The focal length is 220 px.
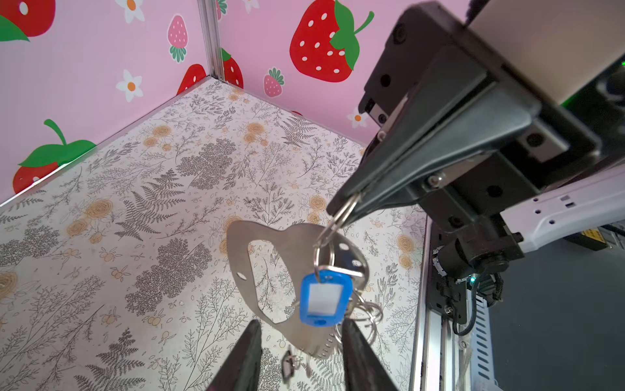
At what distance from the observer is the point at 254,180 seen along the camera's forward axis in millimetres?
491

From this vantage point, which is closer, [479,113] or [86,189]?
[479,113]

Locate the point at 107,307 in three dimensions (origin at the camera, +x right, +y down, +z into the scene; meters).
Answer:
(-0.286, 0.139, 0.319)

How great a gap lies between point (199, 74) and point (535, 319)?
100.4cm

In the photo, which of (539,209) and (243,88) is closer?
(539,209)

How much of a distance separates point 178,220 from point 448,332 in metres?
0.523

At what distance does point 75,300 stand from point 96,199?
17.4 centimetres

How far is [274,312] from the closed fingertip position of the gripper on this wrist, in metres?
0.286

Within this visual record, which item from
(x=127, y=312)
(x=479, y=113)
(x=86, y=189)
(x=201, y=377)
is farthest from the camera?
(x=86, y=189)

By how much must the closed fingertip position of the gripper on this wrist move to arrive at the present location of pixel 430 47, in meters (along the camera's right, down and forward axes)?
(0.060, -0.119, 0.007)

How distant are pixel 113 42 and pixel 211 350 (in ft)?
1.915

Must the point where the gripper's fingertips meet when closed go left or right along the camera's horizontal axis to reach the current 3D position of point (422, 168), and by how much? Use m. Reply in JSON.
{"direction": "right", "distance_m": 0.047}

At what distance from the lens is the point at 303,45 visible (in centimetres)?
57.1

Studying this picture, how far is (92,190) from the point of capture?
41.2 centimetres

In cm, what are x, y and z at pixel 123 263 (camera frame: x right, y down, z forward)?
(-29.1, 8.8, 35.4)

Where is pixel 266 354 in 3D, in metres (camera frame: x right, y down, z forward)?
(-0.054, 0.205, 0.322)

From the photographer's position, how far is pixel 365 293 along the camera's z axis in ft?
1.300

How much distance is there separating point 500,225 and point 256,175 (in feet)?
1.475

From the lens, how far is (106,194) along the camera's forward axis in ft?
1.354

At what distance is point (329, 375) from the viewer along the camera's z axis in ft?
1.053

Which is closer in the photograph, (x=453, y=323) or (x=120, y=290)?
(x=120, y=290)

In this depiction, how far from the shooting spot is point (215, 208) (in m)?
0.437

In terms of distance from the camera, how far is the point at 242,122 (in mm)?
589

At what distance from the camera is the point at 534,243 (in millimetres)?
303

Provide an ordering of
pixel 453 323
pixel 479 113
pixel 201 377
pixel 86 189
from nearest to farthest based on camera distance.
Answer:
pixel 479 113 → pixel 201 377 → pixel 453 323 → pixel 86 189

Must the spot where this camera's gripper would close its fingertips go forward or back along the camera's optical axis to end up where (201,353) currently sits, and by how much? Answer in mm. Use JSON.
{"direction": "forward", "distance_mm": 215}

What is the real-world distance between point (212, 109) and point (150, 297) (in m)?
0.458
